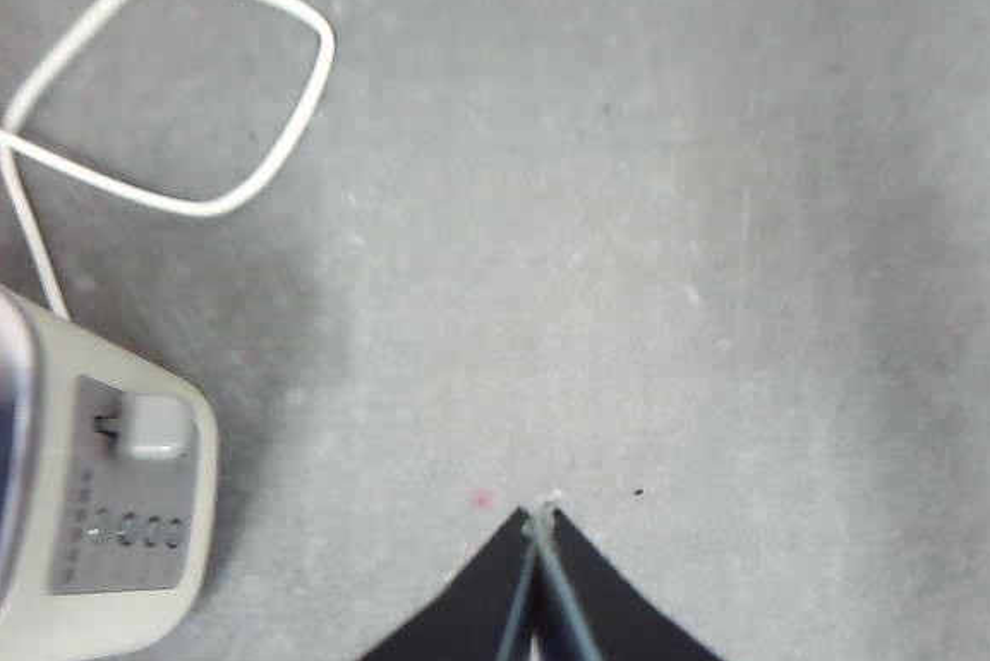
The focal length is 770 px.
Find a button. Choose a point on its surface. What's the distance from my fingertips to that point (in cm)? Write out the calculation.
Where the fingertips would meet: at (553, 560), depth ≈ 12.3 cm
Button: at (151, 424), depth ≈ 31.5 cm
Forward = object depth - fingertip depth = 31.5 - 12.3 = 19.2 cm
Right of the fingertips ≈ -16.1 cm
Down from the fingertips ≈ -0.9 cm
Distance = √(forward² + right² + down²) = √(19.2² + (-16.1)² + (-0.9)²) = 25.1 cm
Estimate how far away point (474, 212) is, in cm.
48.5
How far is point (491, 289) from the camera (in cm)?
47.4
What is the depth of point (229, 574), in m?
0.433
